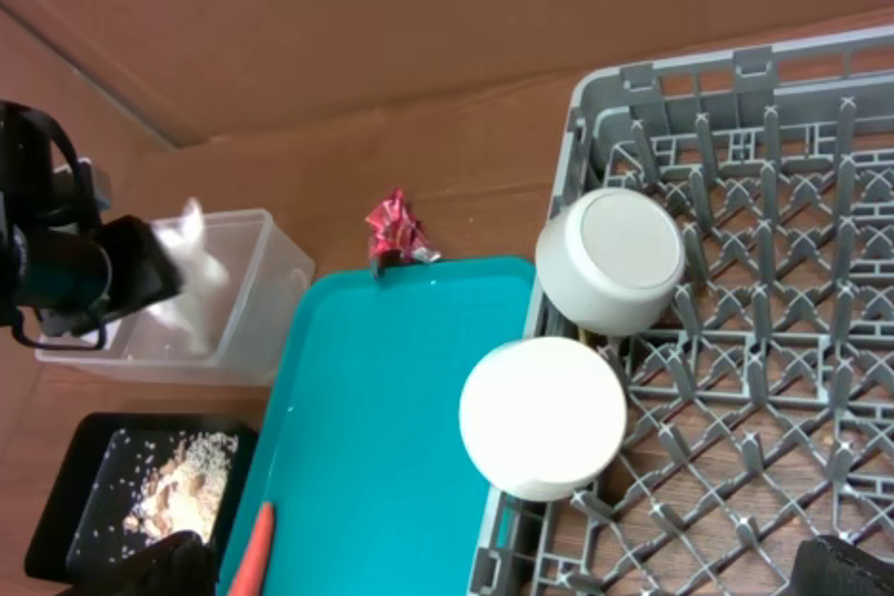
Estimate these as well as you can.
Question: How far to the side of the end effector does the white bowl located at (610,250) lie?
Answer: 77 mm right or so.

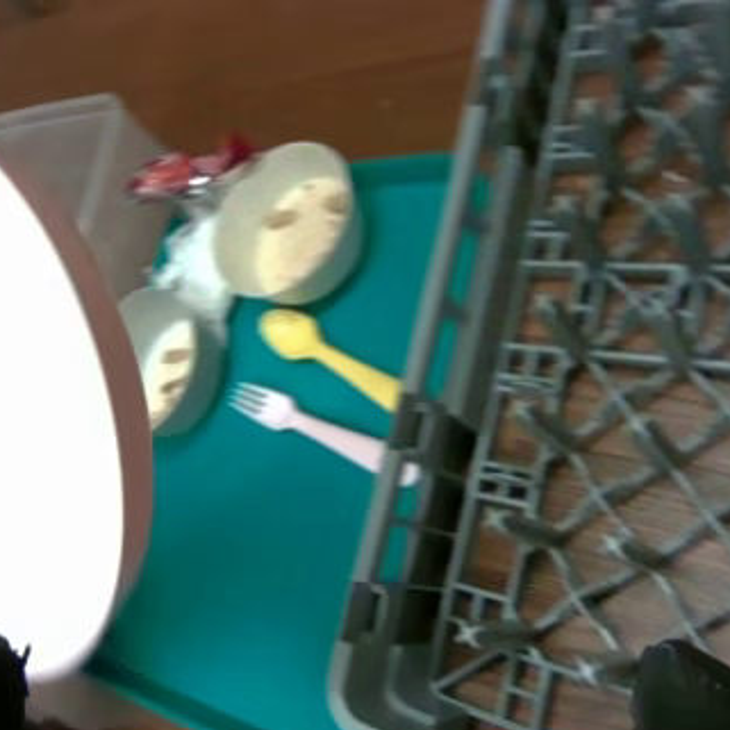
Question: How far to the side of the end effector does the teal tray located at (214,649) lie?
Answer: 80 mm left or so.

